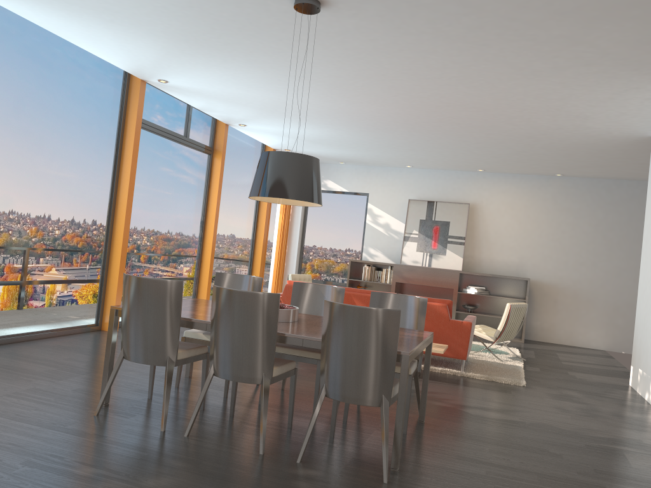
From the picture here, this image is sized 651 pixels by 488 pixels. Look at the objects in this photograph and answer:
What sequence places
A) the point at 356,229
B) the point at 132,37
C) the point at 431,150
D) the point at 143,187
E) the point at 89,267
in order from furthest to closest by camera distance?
the point at 356,229
the point at 431,150
the point at 143,187
the point at 89,267
the point at 132,37

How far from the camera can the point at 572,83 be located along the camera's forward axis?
18.1 ft

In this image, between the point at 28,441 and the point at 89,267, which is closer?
the point at 28,441

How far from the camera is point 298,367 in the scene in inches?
236

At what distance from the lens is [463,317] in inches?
431

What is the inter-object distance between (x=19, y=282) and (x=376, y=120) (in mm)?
4836

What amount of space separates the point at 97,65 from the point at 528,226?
26.3 feet

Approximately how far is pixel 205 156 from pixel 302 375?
4.58 metres

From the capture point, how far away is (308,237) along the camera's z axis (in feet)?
40.2

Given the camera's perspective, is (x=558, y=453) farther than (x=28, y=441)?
Yes

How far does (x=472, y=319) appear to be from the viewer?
6.68m

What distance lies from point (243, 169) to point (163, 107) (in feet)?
8.63

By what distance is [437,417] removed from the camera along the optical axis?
4.62 meters

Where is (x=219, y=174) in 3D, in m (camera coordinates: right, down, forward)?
(-1.71, -1.04, 9.09)

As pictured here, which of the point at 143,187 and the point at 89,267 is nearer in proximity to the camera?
the point at 89,267

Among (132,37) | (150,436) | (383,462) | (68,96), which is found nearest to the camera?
(383,462)

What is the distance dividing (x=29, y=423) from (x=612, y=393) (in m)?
5.88

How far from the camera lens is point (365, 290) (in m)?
6.85

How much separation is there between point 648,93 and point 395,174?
6.34m

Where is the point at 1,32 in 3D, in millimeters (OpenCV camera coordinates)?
(-3052, -1951, 5312)

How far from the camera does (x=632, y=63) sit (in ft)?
15.9

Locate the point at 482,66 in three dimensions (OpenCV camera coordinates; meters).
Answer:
(1.48, -1.63, 5.30)

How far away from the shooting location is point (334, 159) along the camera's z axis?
11.5 m
